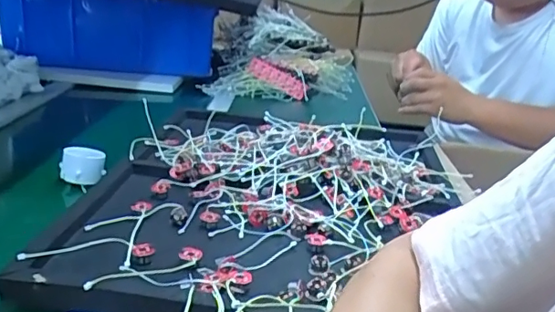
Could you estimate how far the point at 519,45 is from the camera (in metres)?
1.06

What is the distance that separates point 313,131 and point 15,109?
23.97 inches

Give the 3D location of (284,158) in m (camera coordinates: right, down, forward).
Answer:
(0.009, 0.003, 0.690)

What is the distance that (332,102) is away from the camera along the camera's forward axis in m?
1.23

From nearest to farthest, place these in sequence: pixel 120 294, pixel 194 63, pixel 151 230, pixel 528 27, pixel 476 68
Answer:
pixel 120 294 → pixel 151 230 → pixel 528 27 → pixel 476 68 → pixel 194 63

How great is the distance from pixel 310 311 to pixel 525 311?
6.81 inches

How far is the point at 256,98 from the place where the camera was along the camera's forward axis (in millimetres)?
1167

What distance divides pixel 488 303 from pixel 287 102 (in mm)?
908

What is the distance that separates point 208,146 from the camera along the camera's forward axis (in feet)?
2.37

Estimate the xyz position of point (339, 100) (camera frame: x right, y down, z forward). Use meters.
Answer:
(0.141, -0.126, 1.241)

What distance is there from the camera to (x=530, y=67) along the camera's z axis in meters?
1.04

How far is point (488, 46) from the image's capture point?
112.8 centimetres

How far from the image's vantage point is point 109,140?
3.124ft

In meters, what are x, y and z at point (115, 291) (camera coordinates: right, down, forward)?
(-0.128, 0.107, 0.428)

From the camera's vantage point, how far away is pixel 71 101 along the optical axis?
3.674 ft

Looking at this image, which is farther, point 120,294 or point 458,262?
point 120,294

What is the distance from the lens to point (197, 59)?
1398 millimetres

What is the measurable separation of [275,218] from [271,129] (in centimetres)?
21.1

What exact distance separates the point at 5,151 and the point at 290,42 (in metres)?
0.62

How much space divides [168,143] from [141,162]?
0.08 metres

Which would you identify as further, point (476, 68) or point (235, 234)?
point (476, 68)

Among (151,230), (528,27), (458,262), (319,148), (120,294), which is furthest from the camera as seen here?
(528,27)

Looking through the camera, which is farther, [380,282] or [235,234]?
[235,234]
